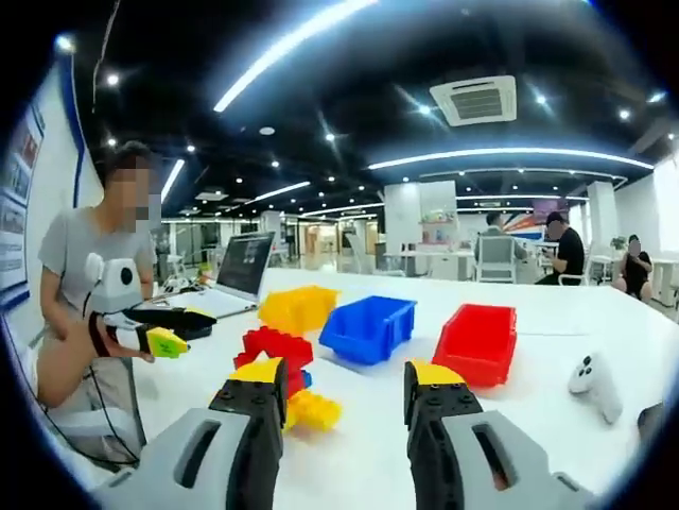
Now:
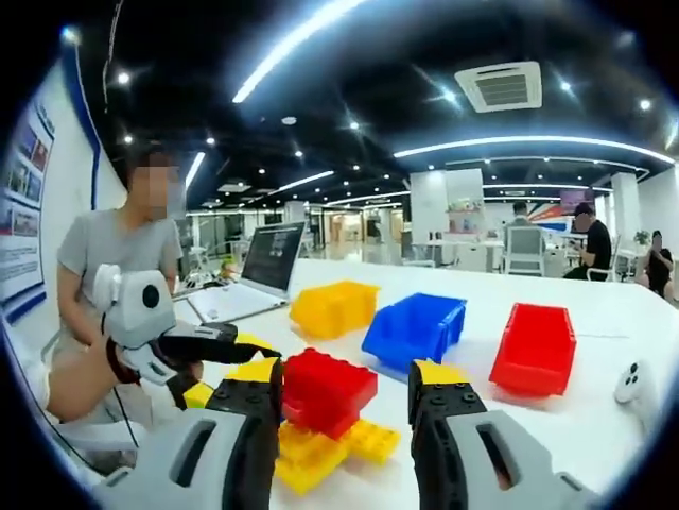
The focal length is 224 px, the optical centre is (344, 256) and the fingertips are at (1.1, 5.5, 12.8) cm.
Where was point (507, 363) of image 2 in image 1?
[448, 355]
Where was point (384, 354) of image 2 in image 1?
[340, 347]
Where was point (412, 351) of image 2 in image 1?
[364, 344]
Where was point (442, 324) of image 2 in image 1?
[388, 320]
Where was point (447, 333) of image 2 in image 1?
[393, 328]
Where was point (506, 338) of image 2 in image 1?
[449, 333]
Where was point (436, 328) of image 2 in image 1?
[382, 324]
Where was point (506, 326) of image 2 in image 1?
[450, 323]
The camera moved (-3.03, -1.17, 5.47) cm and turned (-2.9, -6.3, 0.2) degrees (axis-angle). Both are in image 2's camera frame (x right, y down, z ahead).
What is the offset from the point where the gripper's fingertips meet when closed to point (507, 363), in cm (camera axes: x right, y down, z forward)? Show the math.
In image 1: (448, 355)
Lens distortion: too large to triangulate
Depth by eye ≈ 19.7 cm
Right of the camera ≈ 20.1 cm
Down from the camera ≈ 13.2 cm
From the fingertips = (right, down, depth) − fingertips = (20.1, 13.2, 19.7) − (1.1, 5.5, 12.8) = (19.0, 7.7, 6.9) cm
Would closing now pinch that exact spot? no
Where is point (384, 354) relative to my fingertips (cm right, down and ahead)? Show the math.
In image 1: (340, 347)
Lens distortion: too large to triangulate
Depth by eye ≈ 30.4 cm
Right of the camera ≈ 5.9 cm
Down from the camera ≈ 14.4 cm
From the fingertips = (right, down, depth) − fingertips = (5.9, 14.4, 30.4) − (1.1, 5.5, 12.8) = (4.8, 8.9, 17.6) cm
Would closing now pinch that exact spot? no
